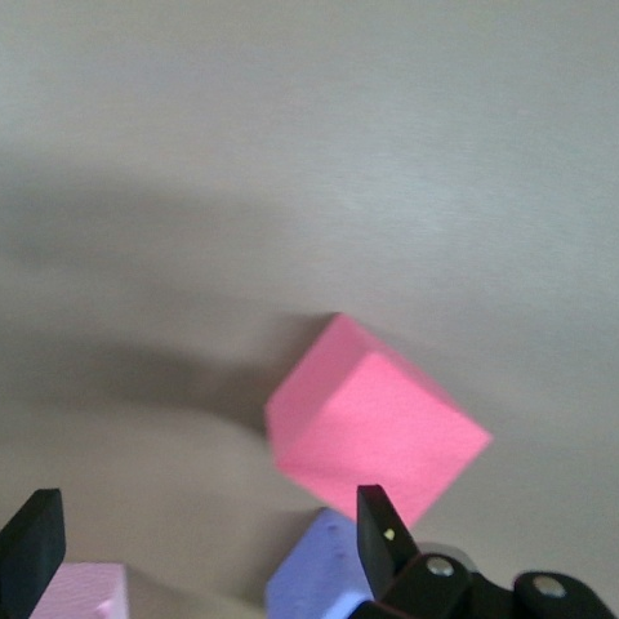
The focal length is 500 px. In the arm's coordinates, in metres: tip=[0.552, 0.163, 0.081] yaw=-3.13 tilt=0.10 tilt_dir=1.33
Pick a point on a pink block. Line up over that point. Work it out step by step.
Pink block: pixel (357, 418)
Going straight down, the gripper lands at: (224, 397)
Gap right in the image ≈ 0.053 m
Gap up in the image ≈ 0.012 m, ignoring height (the point only appears below the landing spot because of the viewpoint)
Image right, in the arm's axes = (cos(yaw), sin(yaw)) = (cos(-3.13), sin(-3.13)) = (-1.000, -0.012)
Image up, in the arm's axes = (-sin(yaw), cos(yaw)) = (0.012, -1.000)
Move = gap right · image right + gap up · image up = 0.053 · (-1.000, -0.012) + 0.012 · (0.012, -1.000) = (-0.053, -0.013) m
Target = tip + move = (0.552, 0.163) + (-0.053, -0.013) = (0.499, 0.150) m
Length of the move = √((-0.053)² + (-0.013)²) = 0.055 m
Already lined up (within 0.02 m)? 0.055 ≥ 0.02, so no
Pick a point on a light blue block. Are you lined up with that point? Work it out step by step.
Light blue block: pixel (320, 583)
Going straight down, the gripper lands at: (224, 397)
Gap right in the image ≈ 0.043 m
Gap up in the image ≈ -0.073 m
Image right, in the arm's axes = (cos(yaw), sin(yaw)) = (cos(-3.13), sin(-3.13)) = (-1.000, -0.012)
Image up, in the arm's axes = (-sin(yaw), cos(yaw)) = (0.012, -1.000)
Move = gap right · image right + gap up · image up = 0.043 · (-1.000, -0.012) + (-0.073) · (0.012, -1.000) = (-0.044, 0.072) m
Target = tip + move = (0.552, 0.163) + (-0.044, 0.072) = (0.508, 0.235) m
Length of the move = √((-0.044)² + 0.072²) = 0.084 m
Lined up (within 0.02 m)? 0.084 ≥ 0.02, so no
